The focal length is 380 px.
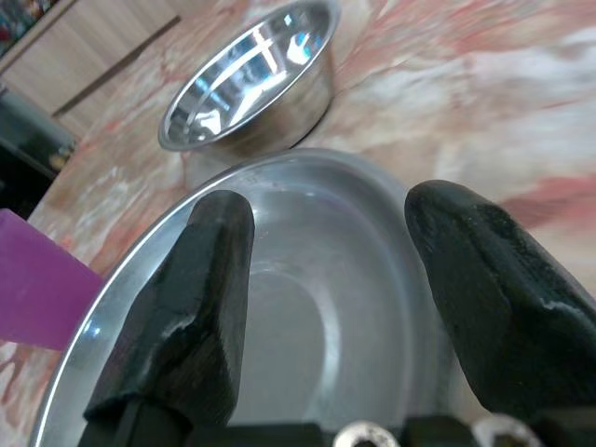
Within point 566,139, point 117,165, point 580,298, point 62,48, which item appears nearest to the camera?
point 580,298

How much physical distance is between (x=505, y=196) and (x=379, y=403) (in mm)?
89

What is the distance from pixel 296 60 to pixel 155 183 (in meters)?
0.17

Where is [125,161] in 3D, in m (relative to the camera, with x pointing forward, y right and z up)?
(0.438, -0.205, 0.070)

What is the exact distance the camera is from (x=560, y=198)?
131mm

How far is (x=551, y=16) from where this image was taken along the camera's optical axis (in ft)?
0.64

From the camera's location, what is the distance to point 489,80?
0.616ft

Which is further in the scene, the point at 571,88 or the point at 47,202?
the point at 47,202

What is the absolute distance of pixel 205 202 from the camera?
0.09 m

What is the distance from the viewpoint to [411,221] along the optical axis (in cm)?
10.2

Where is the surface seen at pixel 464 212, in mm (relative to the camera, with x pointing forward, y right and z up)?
(75, 33, 2)

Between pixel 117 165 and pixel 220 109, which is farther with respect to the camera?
pixel 117 165

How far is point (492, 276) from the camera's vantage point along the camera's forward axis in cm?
6.4

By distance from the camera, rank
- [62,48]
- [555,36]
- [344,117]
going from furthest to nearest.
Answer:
[62,48] > [344,117] > [555,36]

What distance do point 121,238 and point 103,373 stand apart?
0.27 meters

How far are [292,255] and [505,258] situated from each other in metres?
0.12

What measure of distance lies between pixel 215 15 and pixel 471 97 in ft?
1.95

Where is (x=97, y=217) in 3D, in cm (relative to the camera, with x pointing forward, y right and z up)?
(37.8, -20.5, 0.3)

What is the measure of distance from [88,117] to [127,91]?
1.798ft

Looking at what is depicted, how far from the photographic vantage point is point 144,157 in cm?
40.6

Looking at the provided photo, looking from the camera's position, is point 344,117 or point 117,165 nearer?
point 344,117

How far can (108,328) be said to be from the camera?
199 mm

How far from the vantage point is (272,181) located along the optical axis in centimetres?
19.7
